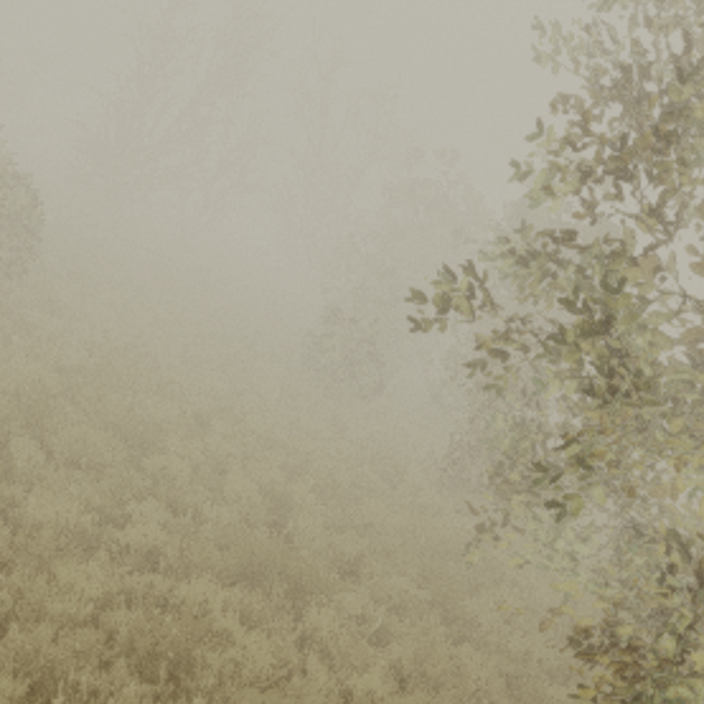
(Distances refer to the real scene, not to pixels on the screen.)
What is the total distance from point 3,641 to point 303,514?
5.24 meters

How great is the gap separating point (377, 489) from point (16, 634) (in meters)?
7.97

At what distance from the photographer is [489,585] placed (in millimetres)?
10403

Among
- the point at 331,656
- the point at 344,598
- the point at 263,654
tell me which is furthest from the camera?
the point at 344,598

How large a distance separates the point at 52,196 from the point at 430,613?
99.1 ft

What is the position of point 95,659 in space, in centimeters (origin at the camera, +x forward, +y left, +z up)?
(587, 193, -233)

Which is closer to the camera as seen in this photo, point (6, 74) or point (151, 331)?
point (151, 331)

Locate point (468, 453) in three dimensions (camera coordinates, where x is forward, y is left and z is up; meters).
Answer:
(15.50, -2.24, -2.03)

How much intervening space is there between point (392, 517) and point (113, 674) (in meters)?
5.75

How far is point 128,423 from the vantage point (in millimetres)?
10757

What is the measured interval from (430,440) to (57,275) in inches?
371

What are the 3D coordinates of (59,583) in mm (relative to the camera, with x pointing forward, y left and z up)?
(6470, 2395, -1920)

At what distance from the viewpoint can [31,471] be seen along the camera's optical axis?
28.6 feet

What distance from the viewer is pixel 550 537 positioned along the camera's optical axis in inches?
314

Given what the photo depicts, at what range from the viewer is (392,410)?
20.2 meters

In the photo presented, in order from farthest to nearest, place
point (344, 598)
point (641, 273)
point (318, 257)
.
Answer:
point (318, 257)
point (344, 598)
point (641, 273)

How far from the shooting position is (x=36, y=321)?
1396cm

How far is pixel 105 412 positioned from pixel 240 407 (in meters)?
3.37

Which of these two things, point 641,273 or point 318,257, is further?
point 318,257

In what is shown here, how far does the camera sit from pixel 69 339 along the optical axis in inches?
546

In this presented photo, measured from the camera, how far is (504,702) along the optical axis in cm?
755

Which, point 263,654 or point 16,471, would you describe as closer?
point 263,654

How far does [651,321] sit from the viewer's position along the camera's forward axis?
5859 millimetres
